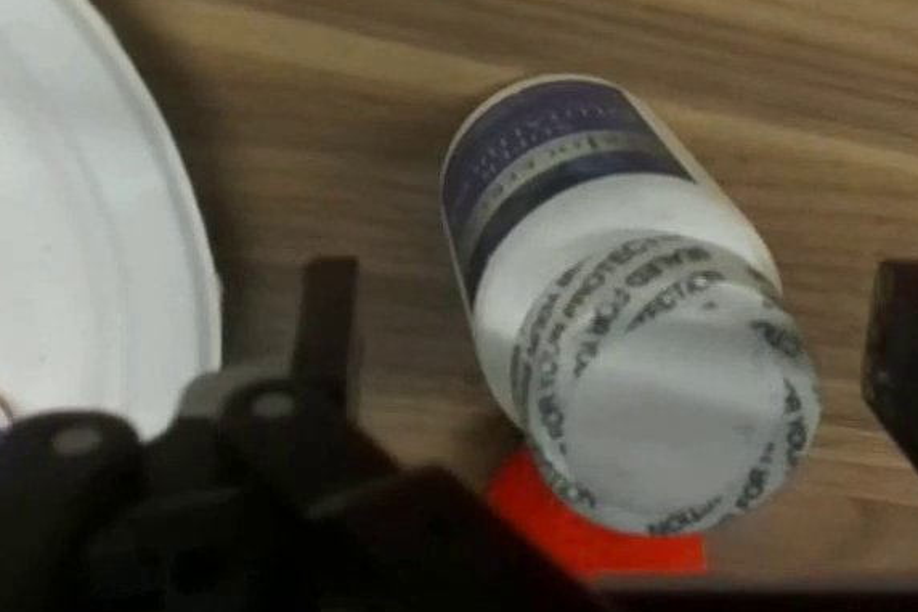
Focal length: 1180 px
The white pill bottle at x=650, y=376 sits 152 mm from the camera.
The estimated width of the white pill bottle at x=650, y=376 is 44 mm.
